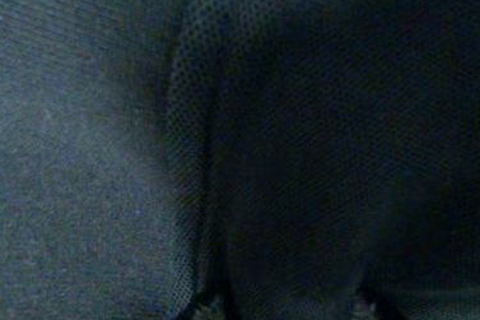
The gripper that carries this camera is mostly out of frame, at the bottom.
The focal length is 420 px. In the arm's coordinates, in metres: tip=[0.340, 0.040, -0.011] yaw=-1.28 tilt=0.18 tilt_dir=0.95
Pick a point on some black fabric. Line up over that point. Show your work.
Black fabric: pixel (307, 117)
Going straight down, the gripper lands at: (285, 305)
Offset right in the image ≈ 0.004 m
Offset up in the image ≈ 0.044 m
Image right, in the arm's axes = (cos(yaw), sin(yaw)) = (cos(-1.28), sin(-1.28)) = (0.287, -0.958)
Image up, in the arm's axes = (-sin(yaw), cos(yaw)) = (0.958, 0.287)
Move = offset right × image right + offset up × image up = 0.004 × (0.287, -0.958) + 0.044 × (0.958, 0.287) = (0.043, 0.009) m
Goal = tip + move = (0.340, 0.040) + (0.043, 0.009) = (0.383, 0.049) m
Length of the move = √(0.043² + 0.009²) = 0.044 m
Already lined up (within 0.02 m)? 0.044 ≥ 0.02, so no
